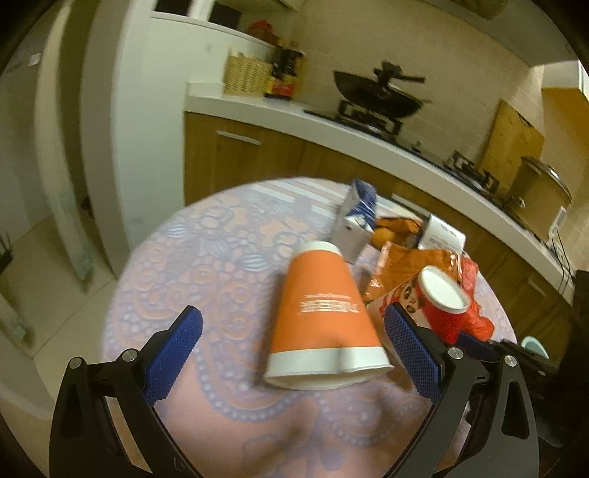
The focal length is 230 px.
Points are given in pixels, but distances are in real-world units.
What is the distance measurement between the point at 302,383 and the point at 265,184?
30.2 centimetres

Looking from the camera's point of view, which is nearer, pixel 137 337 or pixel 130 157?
pixel 137 337

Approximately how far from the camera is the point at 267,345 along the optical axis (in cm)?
17.0

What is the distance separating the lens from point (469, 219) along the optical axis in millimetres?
404

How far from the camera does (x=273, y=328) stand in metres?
0.18

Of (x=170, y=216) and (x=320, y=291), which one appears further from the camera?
(x=170, y=216)

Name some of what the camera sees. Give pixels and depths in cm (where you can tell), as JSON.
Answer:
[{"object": "orange paper cup", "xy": [320, 305], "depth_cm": 15.2}, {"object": "green bin", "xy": [533, 345]}]

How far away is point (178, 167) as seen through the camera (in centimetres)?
64.7

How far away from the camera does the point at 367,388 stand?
0.16 m

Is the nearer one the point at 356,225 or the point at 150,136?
the point at 356,225

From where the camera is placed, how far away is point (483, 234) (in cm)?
40.2

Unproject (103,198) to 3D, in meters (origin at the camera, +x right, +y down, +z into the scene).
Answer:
(-0.615, -0.149, 0.523)

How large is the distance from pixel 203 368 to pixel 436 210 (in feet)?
1.70

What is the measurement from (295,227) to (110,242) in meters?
0.81

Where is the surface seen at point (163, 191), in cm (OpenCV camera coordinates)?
(-42.4, -17.2, 63.4)

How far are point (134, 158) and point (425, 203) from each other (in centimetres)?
73.6

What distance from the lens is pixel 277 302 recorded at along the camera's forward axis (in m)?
0.20

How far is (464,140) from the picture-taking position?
71.6cm
